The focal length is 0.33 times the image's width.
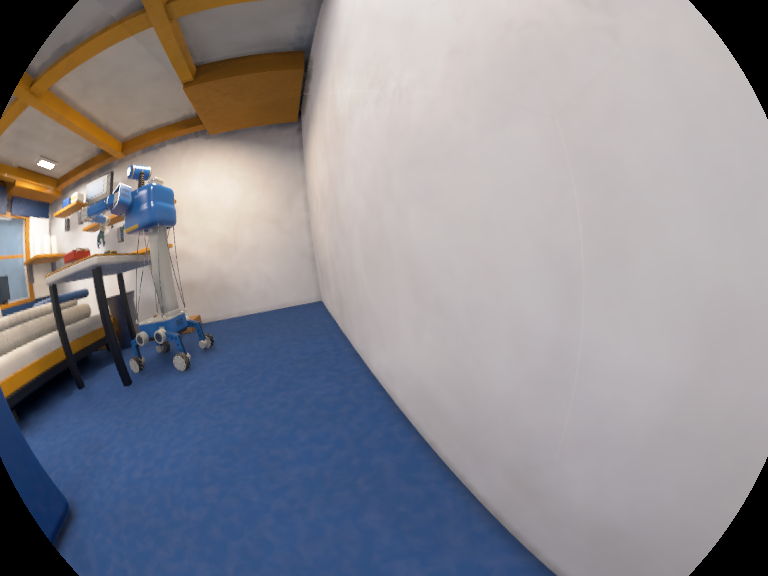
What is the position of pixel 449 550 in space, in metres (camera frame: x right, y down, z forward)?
(0.131, 0.524, 0.295)

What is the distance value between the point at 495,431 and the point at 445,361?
7.02 inches

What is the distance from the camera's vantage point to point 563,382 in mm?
230

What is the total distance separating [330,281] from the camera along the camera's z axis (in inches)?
74.98

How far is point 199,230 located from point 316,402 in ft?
8.482

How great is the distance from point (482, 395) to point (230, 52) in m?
2.704

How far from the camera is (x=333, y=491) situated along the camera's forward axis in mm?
492

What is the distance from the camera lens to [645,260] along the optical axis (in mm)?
130

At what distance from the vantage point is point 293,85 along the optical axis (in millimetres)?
1695

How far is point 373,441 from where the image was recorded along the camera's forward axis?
682mm

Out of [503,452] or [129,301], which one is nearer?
[503,452]

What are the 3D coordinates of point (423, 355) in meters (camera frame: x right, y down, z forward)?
(0.095, 0.162, 0.586)

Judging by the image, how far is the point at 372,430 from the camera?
2.413ft

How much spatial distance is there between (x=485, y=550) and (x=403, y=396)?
0.548 metres

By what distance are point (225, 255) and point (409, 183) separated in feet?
8.956

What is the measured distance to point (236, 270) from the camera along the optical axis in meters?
2.554

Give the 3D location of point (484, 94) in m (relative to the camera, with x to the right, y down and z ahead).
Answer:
(0.134, -0.257, 0.248)

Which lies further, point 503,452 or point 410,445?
point 410,445

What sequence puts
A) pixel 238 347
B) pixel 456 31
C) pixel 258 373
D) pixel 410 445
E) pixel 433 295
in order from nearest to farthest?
pixel 456 31 < pixel 433 295 < pixel 410 445 < pixel 258 373 < pixel 238 347

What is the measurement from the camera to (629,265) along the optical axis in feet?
0.480

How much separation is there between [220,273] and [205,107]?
1829 mm

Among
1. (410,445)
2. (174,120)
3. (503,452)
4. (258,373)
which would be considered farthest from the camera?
(174,120)

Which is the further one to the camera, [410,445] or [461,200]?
[410,445]
